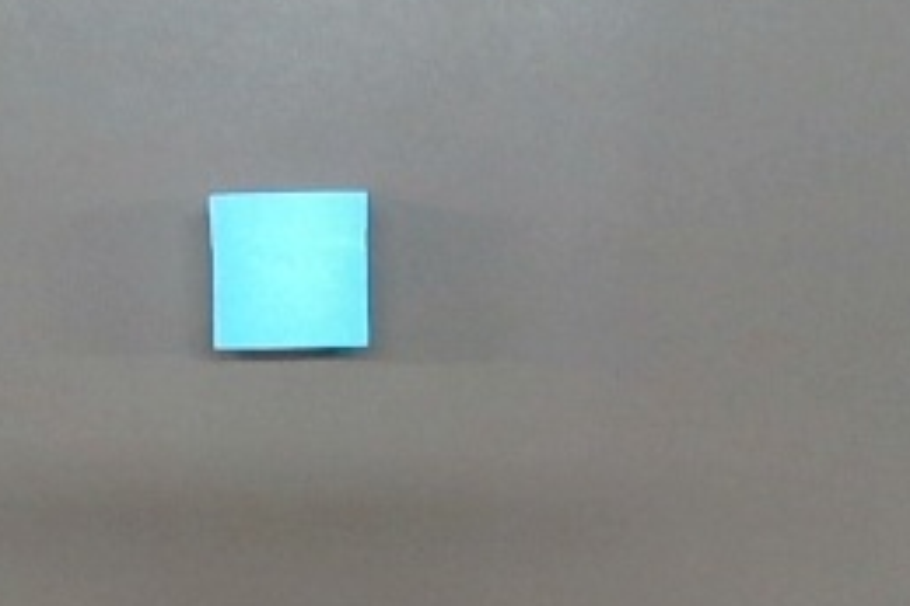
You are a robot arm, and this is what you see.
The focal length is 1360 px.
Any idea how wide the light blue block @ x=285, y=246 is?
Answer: 6.1 cm
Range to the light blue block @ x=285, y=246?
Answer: 54.1 cm
